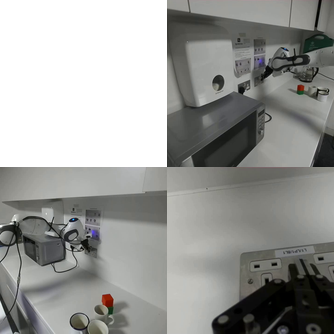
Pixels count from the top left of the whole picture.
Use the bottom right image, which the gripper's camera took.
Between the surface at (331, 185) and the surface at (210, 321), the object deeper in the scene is the surface at (331, 185).
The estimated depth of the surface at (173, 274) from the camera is 218 mm.
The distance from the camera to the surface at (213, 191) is 317 mm.
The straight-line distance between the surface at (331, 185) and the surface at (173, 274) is 286 mm.
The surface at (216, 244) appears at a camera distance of 235 mm.
